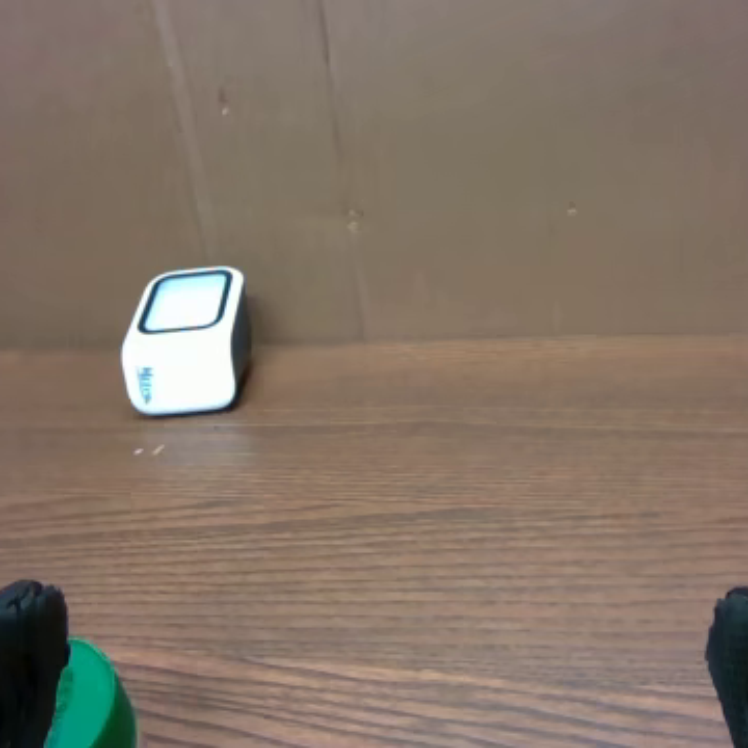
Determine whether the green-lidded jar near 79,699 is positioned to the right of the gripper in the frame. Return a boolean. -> False
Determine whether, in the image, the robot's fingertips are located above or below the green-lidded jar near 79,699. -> Above.
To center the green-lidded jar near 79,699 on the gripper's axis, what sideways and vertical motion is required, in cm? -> Left: 9.7cm / down: 10.8cm.
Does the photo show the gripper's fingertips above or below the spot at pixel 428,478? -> Below.
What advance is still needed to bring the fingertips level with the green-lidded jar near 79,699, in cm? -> 7.5cm.
